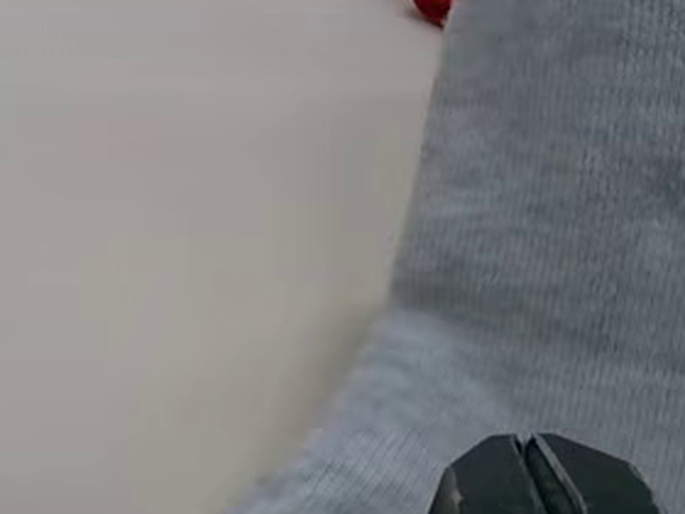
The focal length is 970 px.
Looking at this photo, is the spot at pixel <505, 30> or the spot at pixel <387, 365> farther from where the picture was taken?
The more distant is the spot at pixel <505, 30>.

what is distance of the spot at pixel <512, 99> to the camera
It's roughly 0.146 m from the lens.

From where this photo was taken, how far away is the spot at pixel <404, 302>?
The depth is 0.142 m.

